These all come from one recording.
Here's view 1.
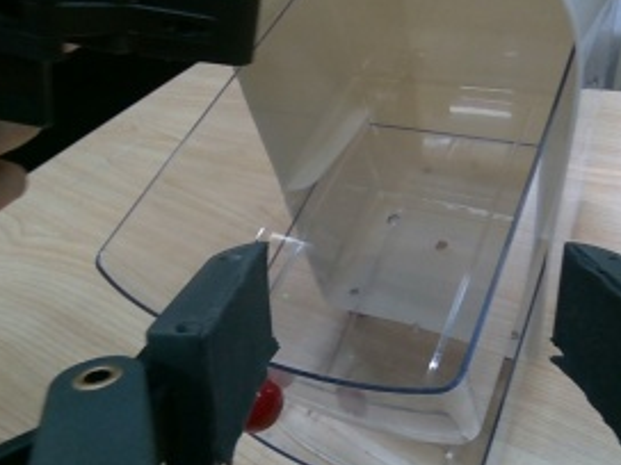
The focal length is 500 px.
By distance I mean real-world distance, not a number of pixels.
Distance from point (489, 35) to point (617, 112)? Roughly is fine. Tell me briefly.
Looks like 211 mm.

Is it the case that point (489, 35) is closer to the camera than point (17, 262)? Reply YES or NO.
YES.

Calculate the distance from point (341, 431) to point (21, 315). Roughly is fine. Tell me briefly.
Somewhere around 263 mm.

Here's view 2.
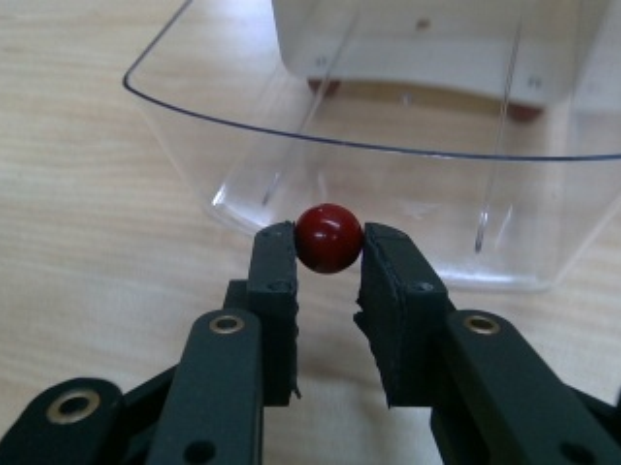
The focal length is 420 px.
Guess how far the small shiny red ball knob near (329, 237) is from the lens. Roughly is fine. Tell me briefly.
101 mm or so.

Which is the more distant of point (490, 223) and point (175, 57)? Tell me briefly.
Point (175, 57) is farther.

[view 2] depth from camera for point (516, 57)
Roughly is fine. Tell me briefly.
Point (516, 57) sits about 225 mm away.

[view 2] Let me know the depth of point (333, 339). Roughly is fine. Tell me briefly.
The depth is 133 mm.

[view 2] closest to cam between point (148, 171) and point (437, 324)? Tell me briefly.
I'd say point (437, 324).

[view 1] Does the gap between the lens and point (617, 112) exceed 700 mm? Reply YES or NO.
NO.

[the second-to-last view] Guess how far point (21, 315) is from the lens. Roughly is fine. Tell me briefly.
Point (21, 315) sits about 386 mm away.

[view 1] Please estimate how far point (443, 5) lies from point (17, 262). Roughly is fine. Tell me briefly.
Estimated: 383 mm.

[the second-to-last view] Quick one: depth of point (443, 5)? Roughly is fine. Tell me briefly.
253 mm or so.

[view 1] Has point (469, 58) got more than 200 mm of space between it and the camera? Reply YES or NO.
YES.

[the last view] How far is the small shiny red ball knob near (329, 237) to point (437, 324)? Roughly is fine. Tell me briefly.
Best guess: 35 mm.

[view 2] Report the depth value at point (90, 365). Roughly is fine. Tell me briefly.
Looks like 134 mm.

